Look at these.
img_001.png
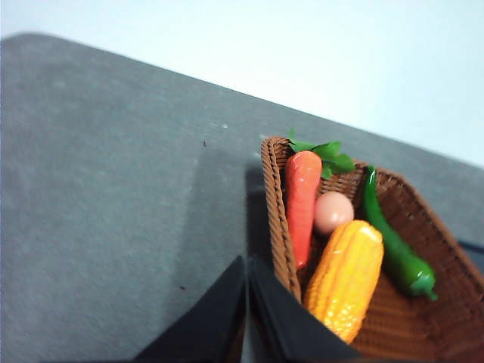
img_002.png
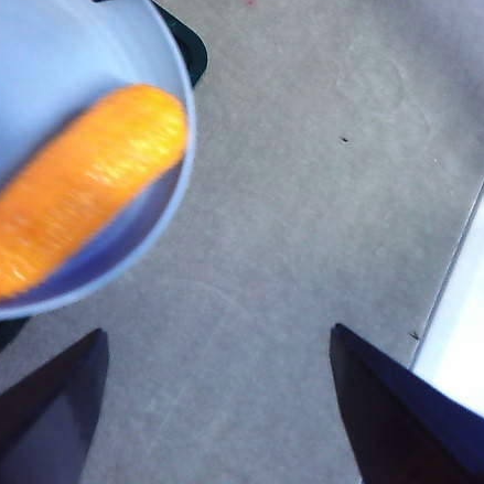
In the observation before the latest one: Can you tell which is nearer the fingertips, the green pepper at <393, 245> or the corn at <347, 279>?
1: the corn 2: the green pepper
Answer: 1
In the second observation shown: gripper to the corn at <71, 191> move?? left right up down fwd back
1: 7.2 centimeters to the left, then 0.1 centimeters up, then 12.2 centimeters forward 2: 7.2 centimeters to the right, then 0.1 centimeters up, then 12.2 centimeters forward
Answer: 1
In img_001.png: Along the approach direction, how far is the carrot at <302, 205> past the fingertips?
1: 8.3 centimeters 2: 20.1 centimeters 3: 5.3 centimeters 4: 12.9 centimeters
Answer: 2
